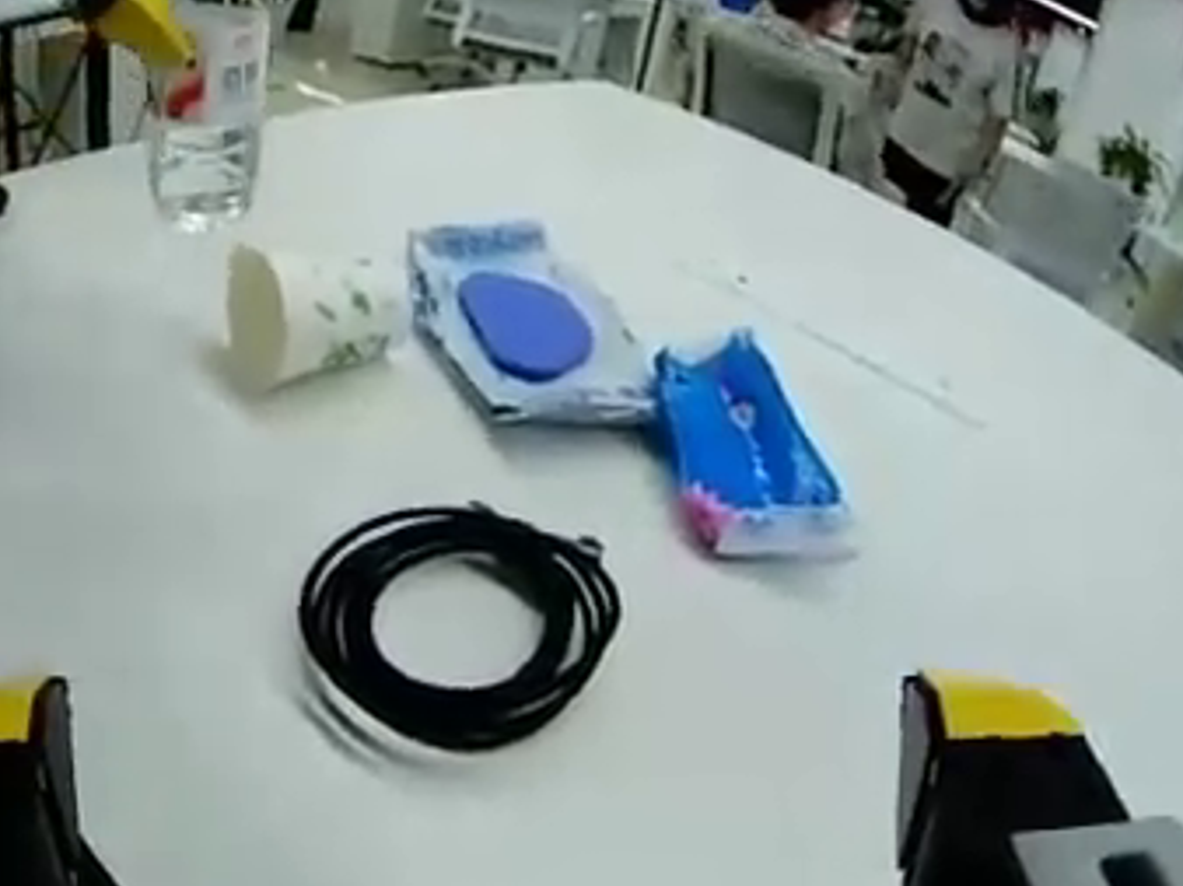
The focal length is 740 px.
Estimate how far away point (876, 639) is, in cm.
29.8
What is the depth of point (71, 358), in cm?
36.7
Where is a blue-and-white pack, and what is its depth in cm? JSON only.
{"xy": [533, 313], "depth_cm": 46.6}
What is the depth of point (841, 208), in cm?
90.1
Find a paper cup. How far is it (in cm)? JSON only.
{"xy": [302, 313], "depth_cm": 35.3}
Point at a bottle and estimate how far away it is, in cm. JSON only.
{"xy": [208, 103], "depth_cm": 31.0}
